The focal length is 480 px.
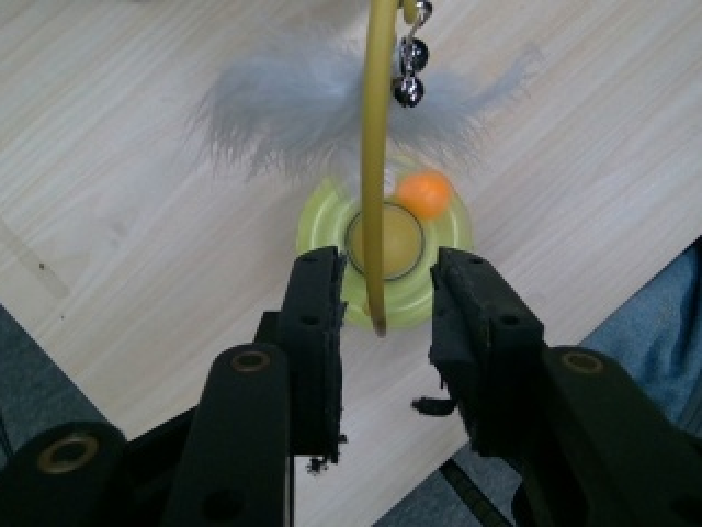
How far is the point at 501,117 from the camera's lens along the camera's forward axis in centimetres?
28.1

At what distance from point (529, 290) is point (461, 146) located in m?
0.096

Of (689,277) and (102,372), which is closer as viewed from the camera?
(102,372)

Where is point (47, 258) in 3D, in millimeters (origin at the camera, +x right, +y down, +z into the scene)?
(-182, -3, 280)

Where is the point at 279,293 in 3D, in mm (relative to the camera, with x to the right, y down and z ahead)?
(-43, 18, 283)

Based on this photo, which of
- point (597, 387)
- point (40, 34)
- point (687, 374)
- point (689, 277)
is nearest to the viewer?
point (597, 387)

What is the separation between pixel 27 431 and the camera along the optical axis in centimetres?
90.9

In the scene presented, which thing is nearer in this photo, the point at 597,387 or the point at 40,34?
the point at 597,387

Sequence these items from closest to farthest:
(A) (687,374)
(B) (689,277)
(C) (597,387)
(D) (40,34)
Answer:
(C) (597,387), (D) (40,34), (A) (687,374), (B) (689,277)

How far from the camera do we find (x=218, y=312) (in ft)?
0.928

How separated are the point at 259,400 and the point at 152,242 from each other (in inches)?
9.57

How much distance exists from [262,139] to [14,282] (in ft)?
0.564

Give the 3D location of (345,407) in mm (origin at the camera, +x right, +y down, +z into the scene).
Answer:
(-3, 87, 286)

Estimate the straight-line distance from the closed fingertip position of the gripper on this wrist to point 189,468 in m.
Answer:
0.068

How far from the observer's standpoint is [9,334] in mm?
898

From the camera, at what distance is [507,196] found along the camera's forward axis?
283 mm

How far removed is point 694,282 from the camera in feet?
1.106

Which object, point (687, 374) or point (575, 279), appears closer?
point (575, 279)

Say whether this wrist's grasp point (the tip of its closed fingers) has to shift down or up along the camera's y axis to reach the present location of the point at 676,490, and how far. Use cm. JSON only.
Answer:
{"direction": "down", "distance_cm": 1.7}

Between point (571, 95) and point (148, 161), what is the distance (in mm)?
253

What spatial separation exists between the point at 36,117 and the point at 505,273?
0.294 m

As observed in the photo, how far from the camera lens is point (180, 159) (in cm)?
27.8

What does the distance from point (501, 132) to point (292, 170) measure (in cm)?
12.5

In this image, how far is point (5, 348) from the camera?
89.9 centimetres

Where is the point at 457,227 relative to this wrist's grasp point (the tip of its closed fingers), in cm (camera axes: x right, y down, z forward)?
(4.3, -2.4, 12.2)

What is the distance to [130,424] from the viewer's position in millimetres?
285

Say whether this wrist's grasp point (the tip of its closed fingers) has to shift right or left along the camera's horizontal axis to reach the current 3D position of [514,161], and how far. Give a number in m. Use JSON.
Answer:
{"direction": "right", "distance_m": 0.088}
